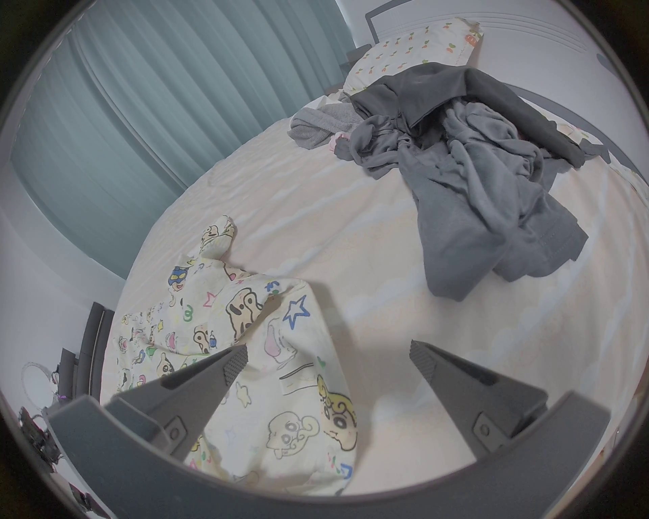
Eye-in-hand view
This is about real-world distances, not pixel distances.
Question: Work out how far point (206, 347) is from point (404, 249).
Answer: around 22.3 centimetres

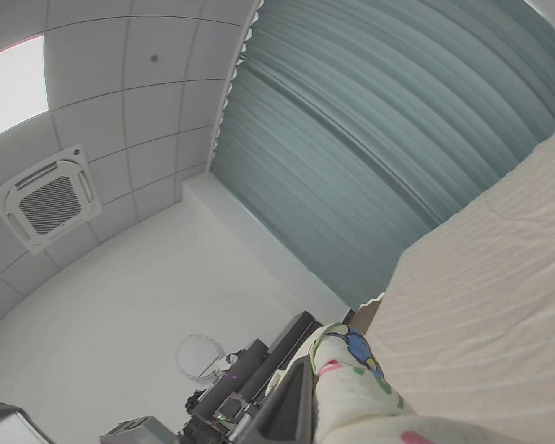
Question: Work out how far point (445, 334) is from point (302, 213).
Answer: around 199.1 centimetres

